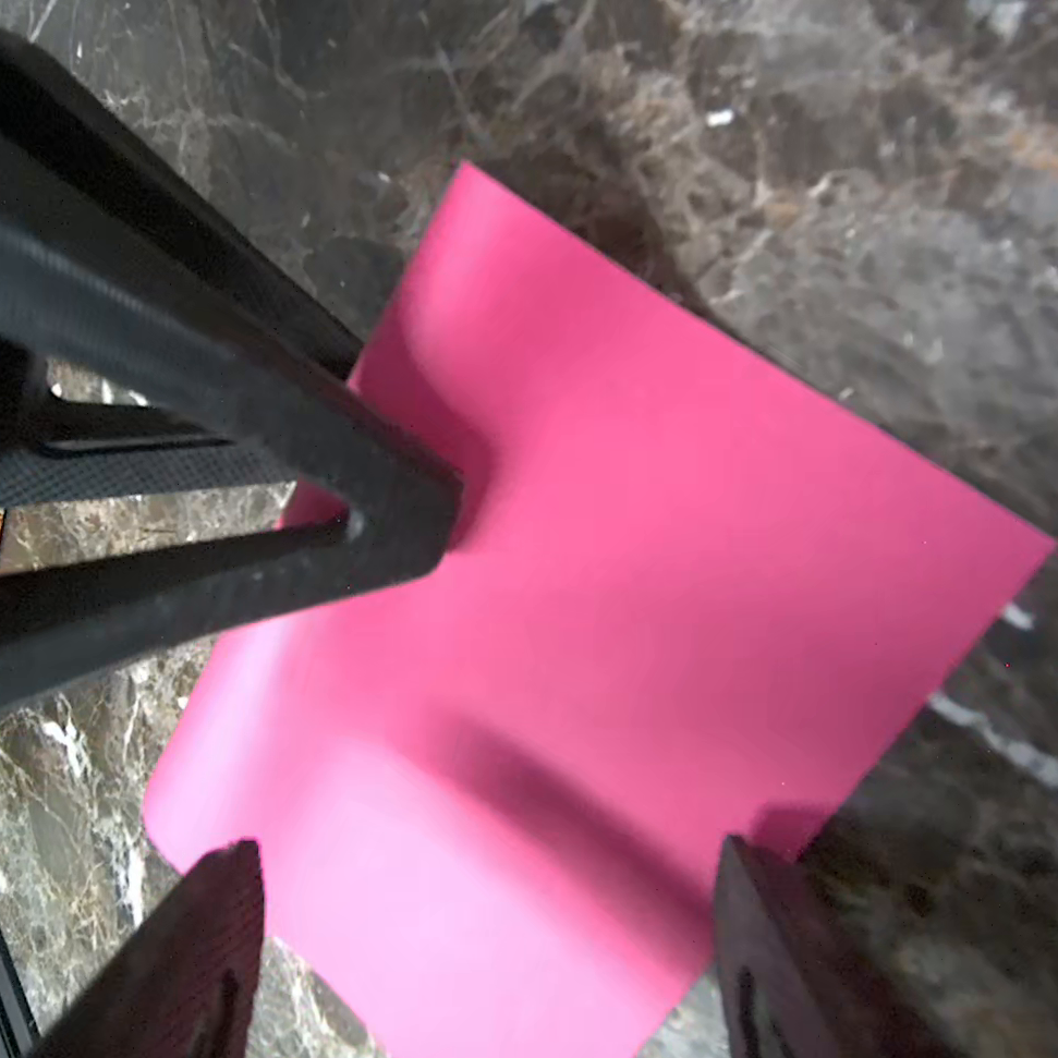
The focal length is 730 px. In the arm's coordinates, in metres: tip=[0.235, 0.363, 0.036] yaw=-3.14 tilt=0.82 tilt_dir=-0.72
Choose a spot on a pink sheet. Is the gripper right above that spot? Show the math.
Pink sheet: pixel (493, 746)
Going straight down, the gripper lands at: (538, 841)
Error right in the image ≈ -0.007 m
Error up in the image ≈ 0.011 m
Image right, in the arm's axes = (cos(yaw), sin(yaw)) = (cos(-3.14), sin(-3.14)) = (-1.000, -0.002)
Image up, in the arm's axes = (-sin(yaw), cos(yaw)) = (0.002, -1.000)
Move = error right * image right + error up * image up = -0.007 * (-1.000, -0.002) + 0.011 * (0.002, -1.000) = (0.007, -0.011) m
New position = tip + move = (0.235, 0.363) + (0.007, -0.011) = (0.242, 0.352) m
Length of the move = sqrt(0.007^2 + (-0.011)^2) = 0.013 m
Lined up (within 0.02 m)? 0.013 < 0.02, so yes
